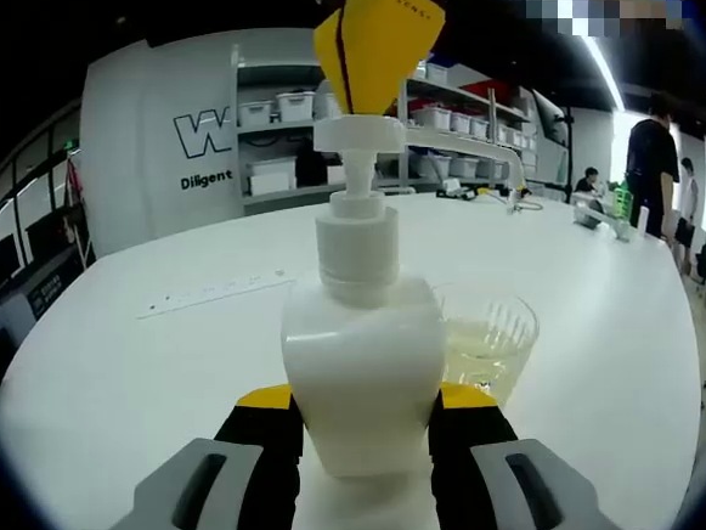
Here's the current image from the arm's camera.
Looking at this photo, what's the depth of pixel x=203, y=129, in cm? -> 198.9 centimeters
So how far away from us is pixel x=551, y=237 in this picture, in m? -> 0.544 meters
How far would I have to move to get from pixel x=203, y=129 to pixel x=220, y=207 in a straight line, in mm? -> 850 millimeters
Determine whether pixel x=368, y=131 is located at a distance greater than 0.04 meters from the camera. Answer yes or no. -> yes
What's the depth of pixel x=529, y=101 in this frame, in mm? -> 3081 millimeters
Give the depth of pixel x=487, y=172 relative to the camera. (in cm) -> 320.4 centimeters
